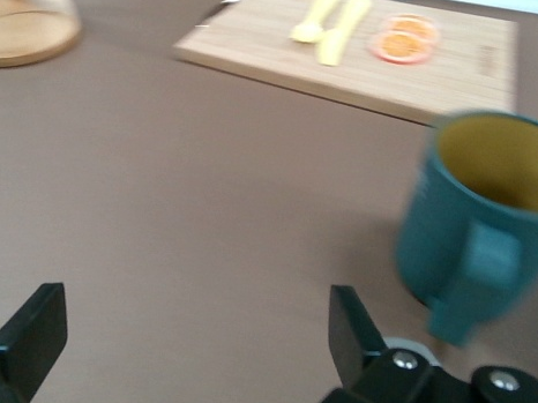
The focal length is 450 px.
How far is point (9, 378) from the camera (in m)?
0.111
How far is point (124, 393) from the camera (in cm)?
22.9
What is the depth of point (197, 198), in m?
0.336
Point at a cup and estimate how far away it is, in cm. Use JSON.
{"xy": [493, 211], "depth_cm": 20.5}
